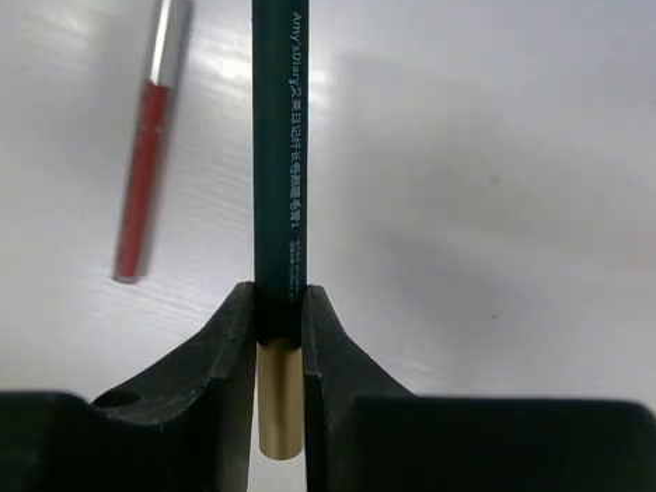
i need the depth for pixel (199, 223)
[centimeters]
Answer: 25.3 centimeters.
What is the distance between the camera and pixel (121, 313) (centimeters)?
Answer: 26.6 centimeters.
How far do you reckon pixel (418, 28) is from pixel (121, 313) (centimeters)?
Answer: 19.0 centimeters.
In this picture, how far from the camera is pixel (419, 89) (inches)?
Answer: 9.2 inches.
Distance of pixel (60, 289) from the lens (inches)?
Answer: 10.4 inches.
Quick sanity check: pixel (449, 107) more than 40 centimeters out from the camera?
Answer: No.
